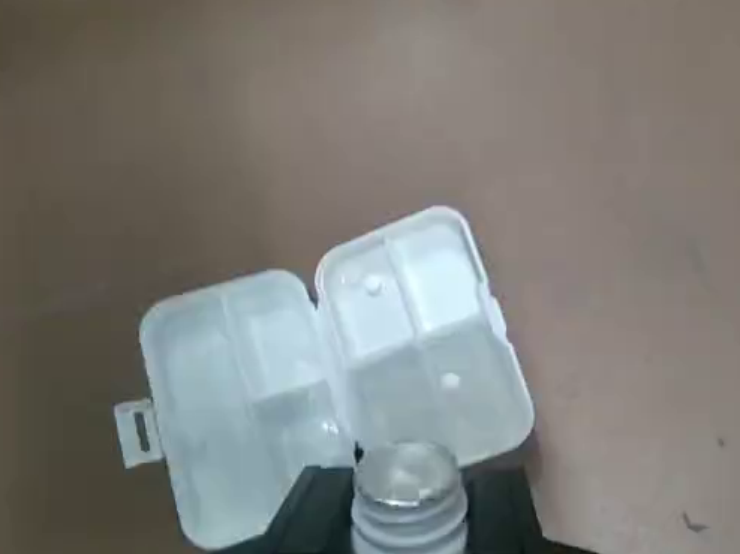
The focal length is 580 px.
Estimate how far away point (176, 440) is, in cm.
24.4
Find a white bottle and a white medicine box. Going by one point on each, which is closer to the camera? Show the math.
White bottle: at (411, 497), depth ≈ 12.0 cm
White medicine box: at (271, 381), depth ≈ 25.7 cm
Comparison: 12.0 < 25.7
Closer: white bottle
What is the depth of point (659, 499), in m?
0.250
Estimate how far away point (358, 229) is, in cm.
28.2
